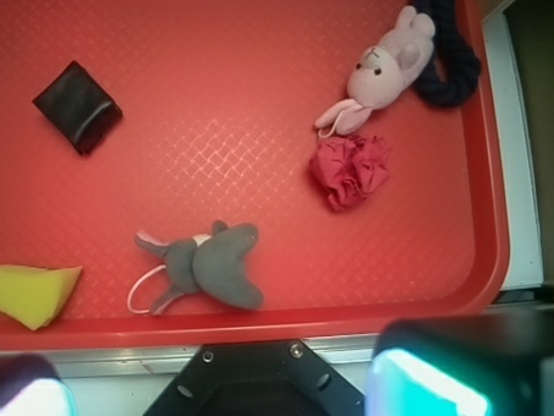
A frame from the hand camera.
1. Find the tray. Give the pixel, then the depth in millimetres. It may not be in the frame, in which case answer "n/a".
column 221, row 11, 303 millimetres
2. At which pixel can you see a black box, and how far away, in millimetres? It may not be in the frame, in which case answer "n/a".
column 77, row 105, 262 millimetres
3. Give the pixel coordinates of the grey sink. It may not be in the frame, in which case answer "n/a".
n/a
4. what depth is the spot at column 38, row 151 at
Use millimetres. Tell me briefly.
About 273 millimetres from the camera.
